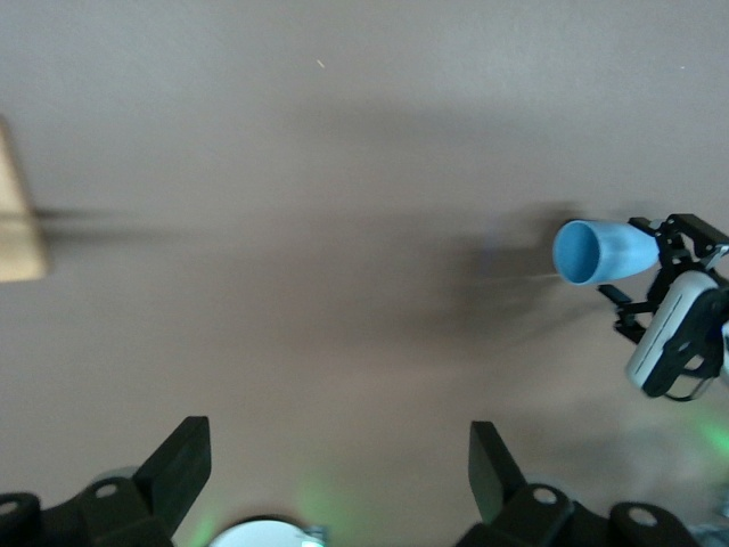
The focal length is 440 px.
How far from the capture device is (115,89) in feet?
1.297

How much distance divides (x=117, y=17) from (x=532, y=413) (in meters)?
0.715

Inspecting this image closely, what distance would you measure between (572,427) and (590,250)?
0.343 metres

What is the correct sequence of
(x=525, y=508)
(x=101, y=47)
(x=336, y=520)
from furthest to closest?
(x=336, y=520)
(x=101, y=47)
(x=525, y=508)

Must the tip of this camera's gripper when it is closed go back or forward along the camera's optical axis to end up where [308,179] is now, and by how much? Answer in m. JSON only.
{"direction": "forward", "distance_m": 0.303}

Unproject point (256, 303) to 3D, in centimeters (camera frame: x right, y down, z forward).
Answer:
(-12.9, 2.9, 51.1)

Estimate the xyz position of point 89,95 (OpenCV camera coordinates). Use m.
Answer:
(-0.250, -0.165, 0.393)

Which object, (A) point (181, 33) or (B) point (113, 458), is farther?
(B) point (113, 458)

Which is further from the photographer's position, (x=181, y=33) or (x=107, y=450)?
(x=107, y=450)

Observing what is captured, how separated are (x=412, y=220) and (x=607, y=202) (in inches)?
10.40

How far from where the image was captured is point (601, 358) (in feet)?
2.215

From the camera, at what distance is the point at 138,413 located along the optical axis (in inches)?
21.00

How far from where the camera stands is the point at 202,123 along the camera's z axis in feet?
1.387

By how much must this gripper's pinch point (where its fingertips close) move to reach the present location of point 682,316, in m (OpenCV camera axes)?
(0.284, -0.029, 0.216)

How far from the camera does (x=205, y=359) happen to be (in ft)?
1.720

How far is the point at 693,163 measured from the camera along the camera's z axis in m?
0.571

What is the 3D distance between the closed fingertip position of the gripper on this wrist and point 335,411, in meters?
0.453

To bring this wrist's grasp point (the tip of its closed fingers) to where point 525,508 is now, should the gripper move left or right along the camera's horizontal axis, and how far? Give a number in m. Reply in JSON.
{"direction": "right", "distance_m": 0.047}

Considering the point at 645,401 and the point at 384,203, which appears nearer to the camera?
the point at 384,203

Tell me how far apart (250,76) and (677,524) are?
441mm

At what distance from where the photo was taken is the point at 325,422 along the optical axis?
60.3cm

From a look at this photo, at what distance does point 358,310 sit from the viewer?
54.5cm

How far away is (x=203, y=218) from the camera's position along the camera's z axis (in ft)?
1.504

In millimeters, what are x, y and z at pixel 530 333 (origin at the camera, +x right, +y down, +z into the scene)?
(229, 78, 622)

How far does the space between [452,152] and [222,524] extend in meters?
0.605

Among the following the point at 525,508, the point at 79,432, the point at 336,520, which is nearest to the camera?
the point at 525,508

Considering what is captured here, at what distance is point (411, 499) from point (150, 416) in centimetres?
42.0
